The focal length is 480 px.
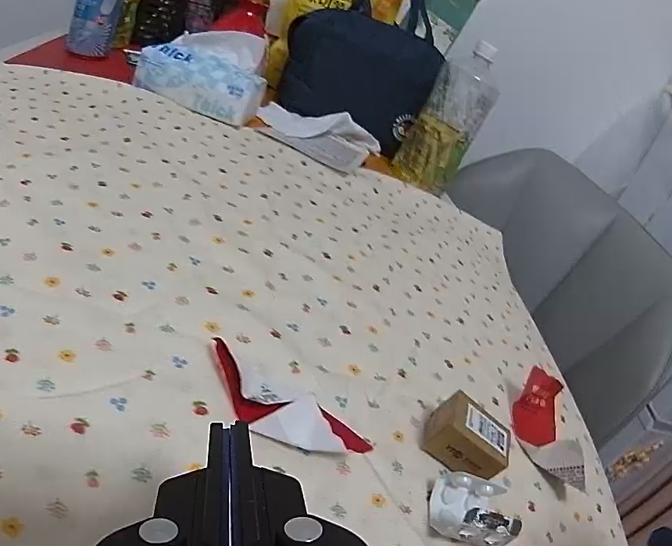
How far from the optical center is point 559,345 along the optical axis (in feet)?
2.277

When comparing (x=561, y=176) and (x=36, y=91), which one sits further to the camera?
(x=561, y=176)

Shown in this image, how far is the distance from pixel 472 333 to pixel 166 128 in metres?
0.341

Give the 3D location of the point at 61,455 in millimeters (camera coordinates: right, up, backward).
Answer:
(-103, -70, -152)

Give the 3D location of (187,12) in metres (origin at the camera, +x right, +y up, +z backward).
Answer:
(-0.231, 0.461, -0.720)

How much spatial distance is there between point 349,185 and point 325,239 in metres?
0.151

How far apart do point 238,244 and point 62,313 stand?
14.4 cm

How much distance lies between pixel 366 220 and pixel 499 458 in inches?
11.11

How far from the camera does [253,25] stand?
591 millimetres

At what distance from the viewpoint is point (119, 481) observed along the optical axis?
15.7 cm

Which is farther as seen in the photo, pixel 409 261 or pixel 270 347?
pixel 409 261

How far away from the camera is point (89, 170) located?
0.316 m

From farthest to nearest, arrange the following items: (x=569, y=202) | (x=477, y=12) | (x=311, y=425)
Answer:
(x=477, y=12) > (x=569, y=202) > (x=311, y=425)

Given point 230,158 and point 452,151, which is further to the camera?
point 452,151

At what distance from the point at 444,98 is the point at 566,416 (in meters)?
0.425

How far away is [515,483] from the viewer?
0.274 meters

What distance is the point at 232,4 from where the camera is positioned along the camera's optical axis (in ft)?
2.568

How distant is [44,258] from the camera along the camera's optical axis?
226 millimetres

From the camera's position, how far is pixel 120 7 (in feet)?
1.747

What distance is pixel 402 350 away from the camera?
0.323m

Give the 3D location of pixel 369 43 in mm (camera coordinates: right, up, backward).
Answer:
(61, 322, -626)

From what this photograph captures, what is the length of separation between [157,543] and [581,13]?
1284 mm

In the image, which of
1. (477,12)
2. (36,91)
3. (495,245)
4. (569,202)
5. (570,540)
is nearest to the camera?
(570,540)
